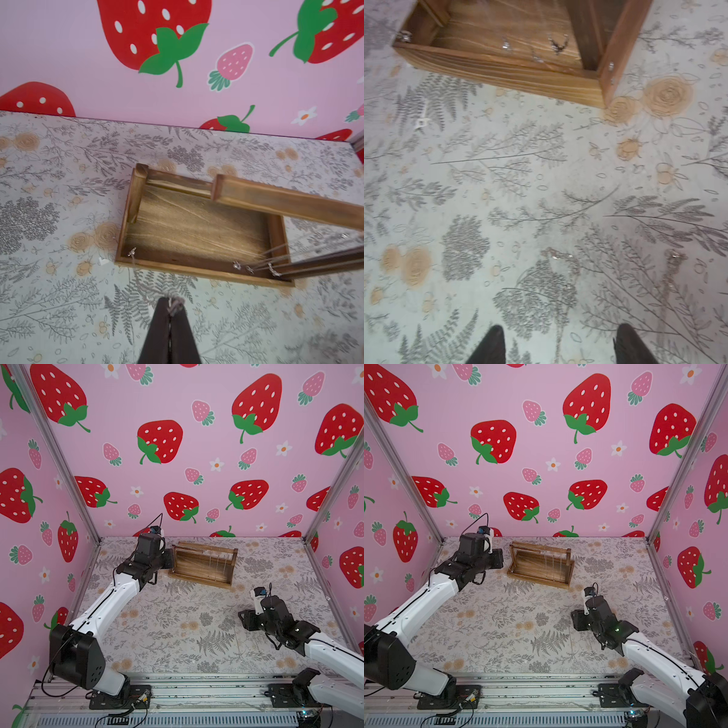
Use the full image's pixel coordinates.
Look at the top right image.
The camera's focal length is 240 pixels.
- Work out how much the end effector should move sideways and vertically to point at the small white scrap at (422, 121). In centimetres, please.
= left 16.5 and up 4.5
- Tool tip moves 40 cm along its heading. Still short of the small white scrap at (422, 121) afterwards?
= No.
